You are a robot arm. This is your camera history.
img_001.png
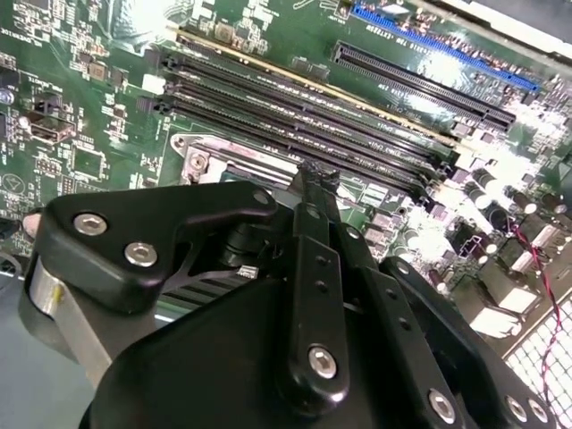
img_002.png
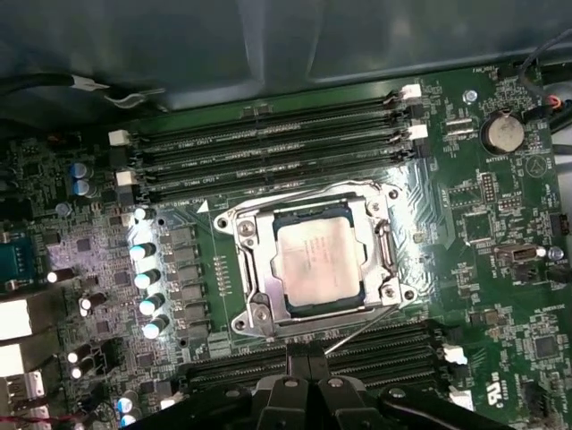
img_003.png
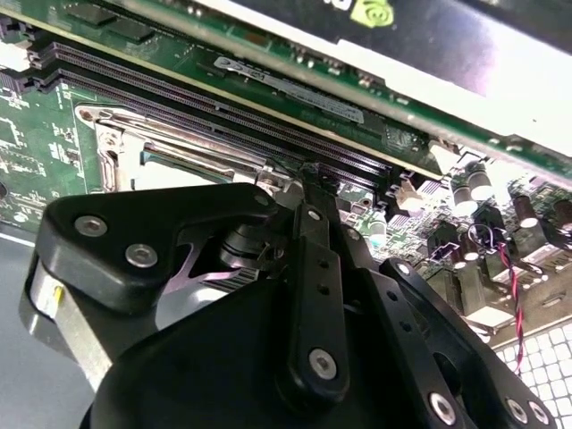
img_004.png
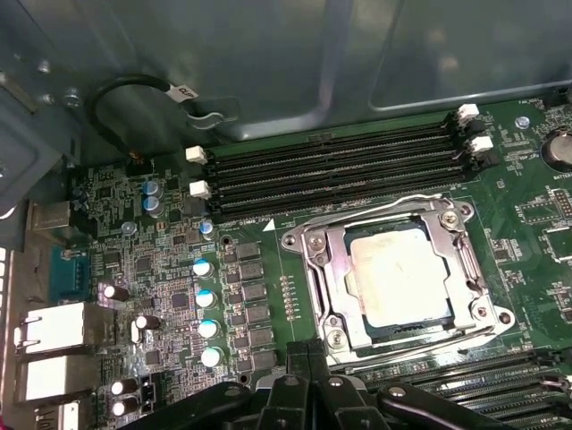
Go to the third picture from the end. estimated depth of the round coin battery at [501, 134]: 19.1 centimetres.
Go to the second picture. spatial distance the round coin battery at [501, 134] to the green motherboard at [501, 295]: 8.9 centimetres.
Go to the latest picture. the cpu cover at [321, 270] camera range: 17.2 centimetres.
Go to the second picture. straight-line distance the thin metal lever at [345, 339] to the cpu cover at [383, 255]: 5.0 centimetres.
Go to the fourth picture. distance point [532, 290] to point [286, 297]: 12.2 centimetres.
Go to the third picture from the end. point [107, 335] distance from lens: 18.9 centimetres.
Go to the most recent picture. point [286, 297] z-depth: 17.3 centimetres.
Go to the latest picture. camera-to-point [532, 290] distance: 17.3 centimetres.
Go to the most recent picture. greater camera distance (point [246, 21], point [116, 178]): Point [116, 178].
